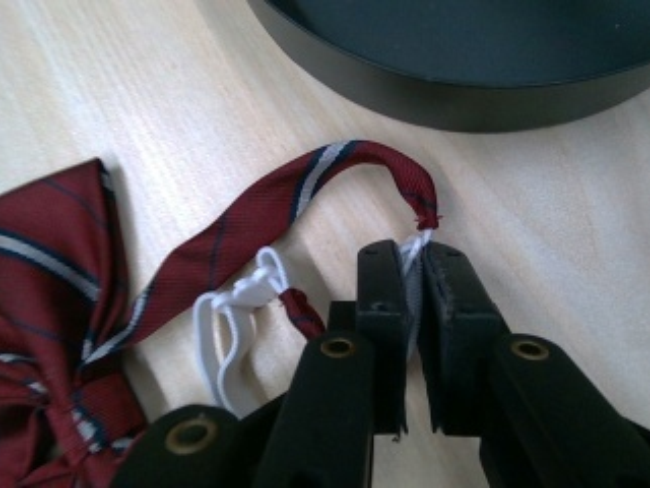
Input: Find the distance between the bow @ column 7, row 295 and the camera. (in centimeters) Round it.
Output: 12
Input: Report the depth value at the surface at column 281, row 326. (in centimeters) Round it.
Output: 12
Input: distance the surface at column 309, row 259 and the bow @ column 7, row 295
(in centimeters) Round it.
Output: 8
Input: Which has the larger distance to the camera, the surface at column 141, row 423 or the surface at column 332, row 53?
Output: surface at column 141, row 423
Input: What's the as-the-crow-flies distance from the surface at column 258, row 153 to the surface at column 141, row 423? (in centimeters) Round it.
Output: 8
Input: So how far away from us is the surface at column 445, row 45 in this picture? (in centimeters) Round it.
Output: 11
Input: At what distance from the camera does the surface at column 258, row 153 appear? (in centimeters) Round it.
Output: 12
